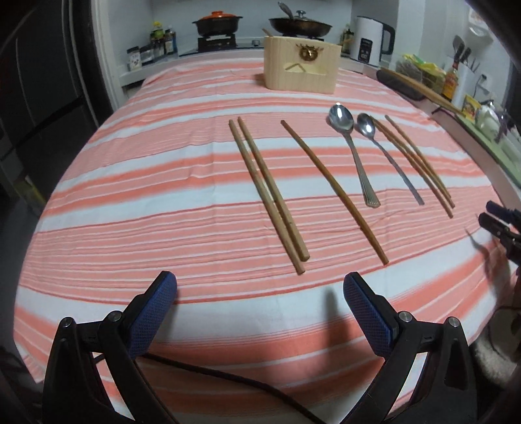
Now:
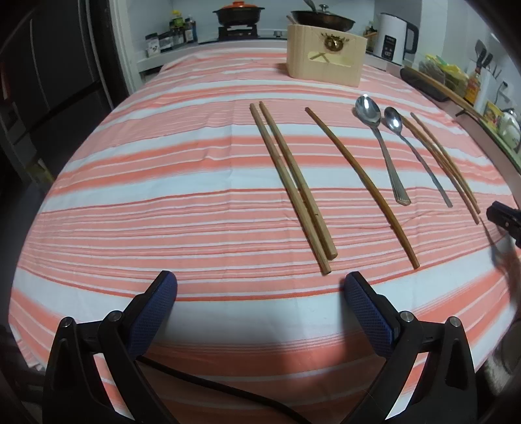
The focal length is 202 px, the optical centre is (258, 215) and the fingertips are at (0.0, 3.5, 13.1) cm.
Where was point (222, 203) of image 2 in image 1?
[209, 217]
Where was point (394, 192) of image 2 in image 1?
[364, 196]
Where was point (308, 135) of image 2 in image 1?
[284, 148]
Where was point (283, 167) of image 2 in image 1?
[260, 181]
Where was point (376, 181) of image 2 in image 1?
[346, 188]
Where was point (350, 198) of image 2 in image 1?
[322, 205]
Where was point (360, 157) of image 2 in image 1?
[332, 166]
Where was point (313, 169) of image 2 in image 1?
[288, 181]
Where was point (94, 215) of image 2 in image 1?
[93, 233]
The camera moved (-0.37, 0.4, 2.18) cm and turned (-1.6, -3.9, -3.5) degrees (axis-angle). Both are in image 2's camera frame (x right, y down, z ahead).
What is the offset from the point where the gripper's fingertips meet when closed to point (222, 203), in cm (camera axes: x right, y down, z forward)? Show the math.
Match in image 1: (209, 217)
Lens distortion: small
Corrected for the turn = (209, 217) rotated by (1.6, 3.9, 3.5) degrees = (223, 209)
Disparity in y = 209 - 203 = 6 px, too small to triangulate
Depth by eye ≈ 14.5 cm
Right of the camera = (x - centre x) * depth / focal length = (222 - 258) * 14.5 / 202 = -2.6 cm
Down from the camera = (y - centre y) * depth / focal length = (203 - 215) * 14.5 / 202 = -0.9 cm
From the fingertips = (right, down, depth) - fingertips = (-2.6, -0.9, 14.5) - (0.0, 3.5, 13.1) = (-2.6, -4.4, 1.4) cm
Between the fingers? no
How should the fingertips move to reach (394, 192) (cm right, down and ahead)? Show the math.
Match in image 1: (364, 196)
Lens distortion: too large to triangulate
Depth by eye ≈ 15.1 cm
Right of the camera ≈ 12.3 cm
Down from the camera ≈ -2.1 cm
From the fingertips = (right, down, depth) - fingertips = (12.3, -2.1, 15.1) - (0.0, 3.5, 13.1) = (12.3, -5.6, 2.0) cm
Between the fingers? no
